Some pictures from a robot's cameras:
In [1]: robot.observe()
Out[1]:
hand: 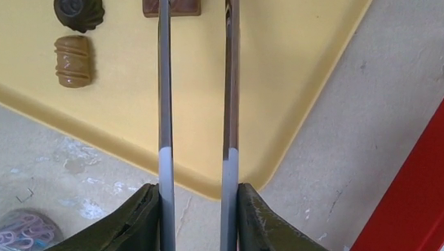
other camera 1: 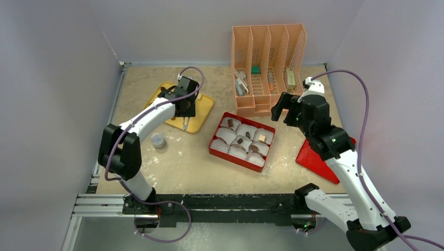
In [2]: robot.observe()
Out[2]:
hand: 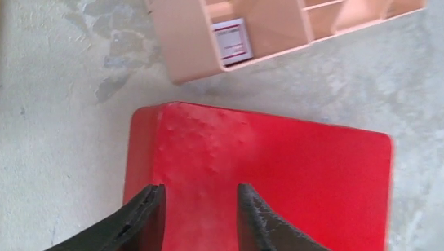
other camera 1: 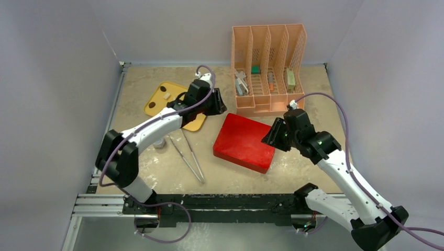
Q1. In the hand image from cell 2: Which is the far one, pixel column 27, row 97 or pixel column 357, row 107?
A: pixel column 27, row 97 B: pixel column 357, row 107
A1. B

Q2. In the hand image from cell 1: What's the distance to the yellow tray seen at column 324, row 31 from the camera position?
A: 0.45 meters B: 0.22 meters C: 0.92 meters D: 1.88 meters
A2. B

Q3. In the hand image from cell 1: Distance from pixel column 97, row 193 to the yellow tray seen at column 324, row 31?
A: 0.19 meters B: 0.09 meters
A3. A

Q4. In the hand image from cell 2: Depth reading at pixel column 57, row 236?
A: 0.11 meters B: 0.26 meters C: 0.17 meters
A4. B

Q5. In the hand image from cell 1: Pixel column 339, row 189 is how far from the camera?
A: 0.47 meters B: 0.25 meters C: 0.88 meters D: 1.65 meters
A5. B

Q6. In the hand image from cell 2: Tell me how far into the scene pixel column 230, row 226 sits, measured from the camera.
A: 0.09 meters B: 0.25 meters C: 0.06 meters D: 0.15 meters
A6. B

